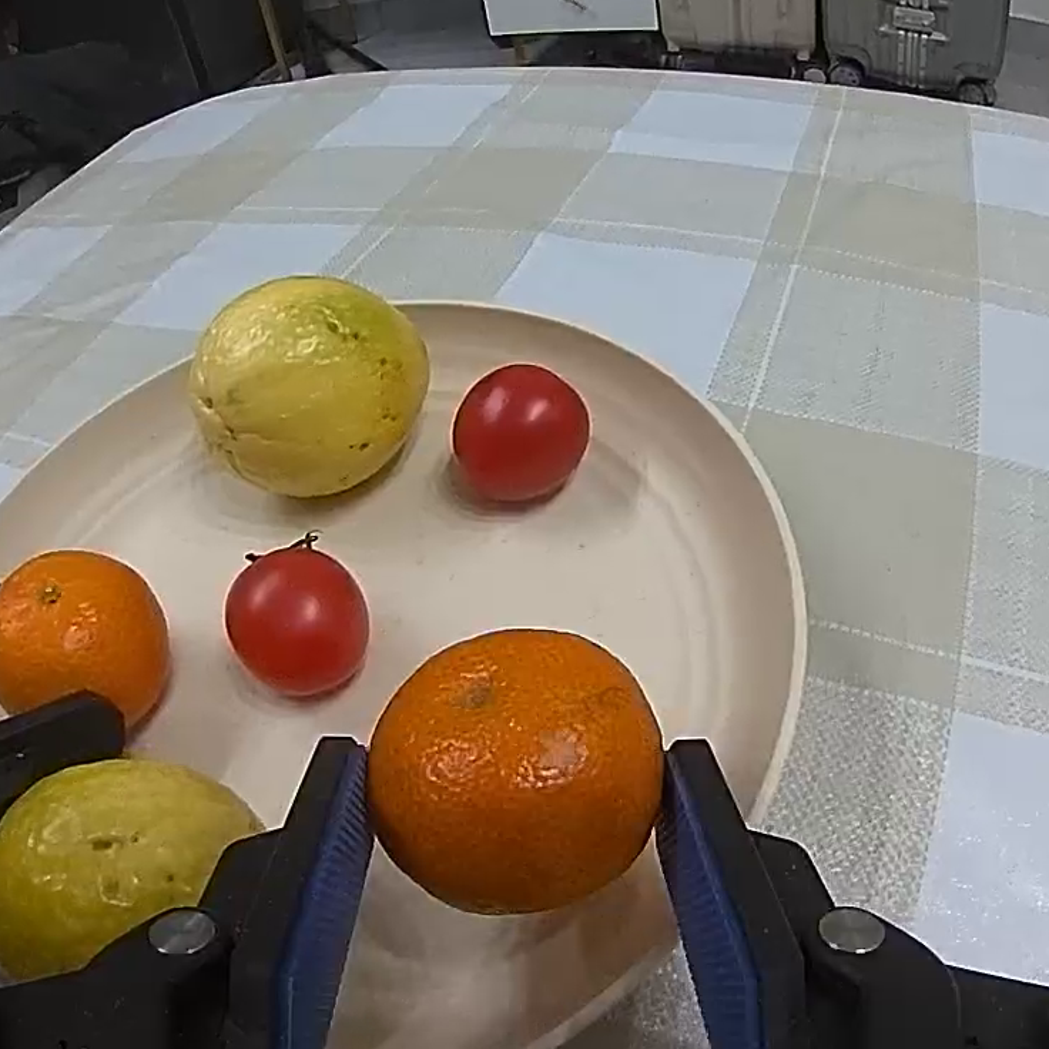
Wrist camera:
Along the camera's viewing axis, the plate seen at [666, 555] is 18.8 cm out.
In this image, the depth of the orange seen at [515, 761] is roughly 10.8 cm.
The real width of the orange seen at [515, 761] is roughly 3.9 cm.
